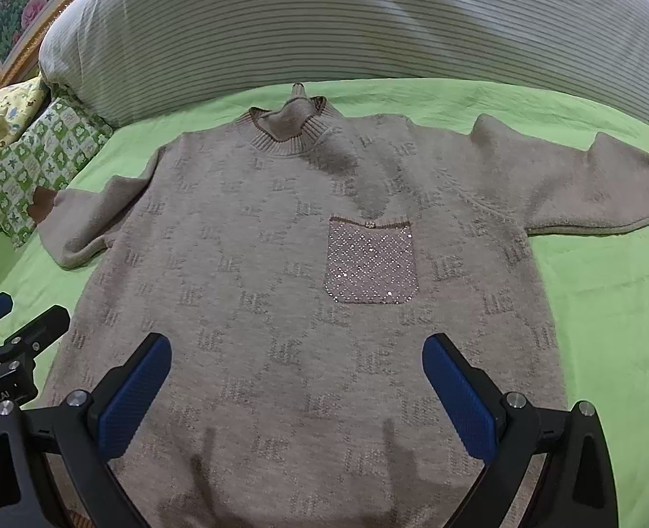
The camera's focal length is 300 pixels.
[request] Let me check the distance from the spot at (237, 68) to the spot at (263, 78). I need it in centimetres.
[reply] 4.4cm
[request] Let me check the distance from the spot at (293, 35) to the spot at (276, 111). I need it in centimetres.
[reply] 11.8cm
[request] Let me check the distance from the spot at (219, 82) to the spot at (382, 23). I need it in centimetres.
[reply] 26.5cm
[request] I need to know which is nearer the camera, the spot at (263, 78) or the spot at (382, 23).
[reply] the spot at (382, 23)
